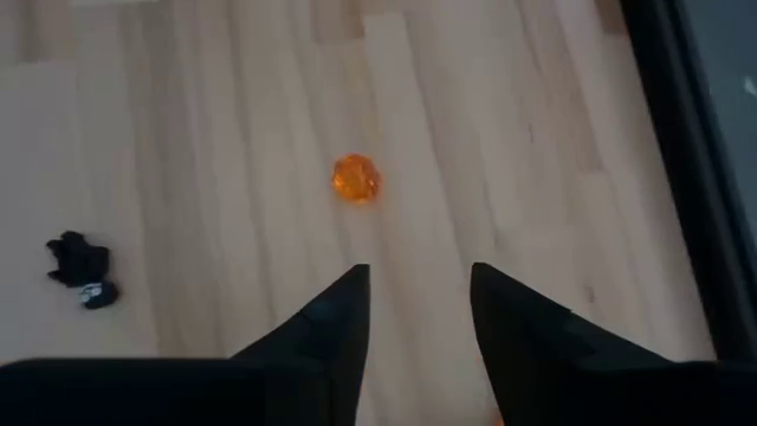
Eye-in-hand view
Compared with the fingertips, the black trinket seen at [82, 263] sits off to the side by 13.6 cm left.
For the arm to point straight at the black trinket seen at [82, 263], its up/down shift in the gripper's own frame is 2.0 cm down.
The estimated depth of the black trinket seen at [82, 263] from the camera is 16.2 cm.
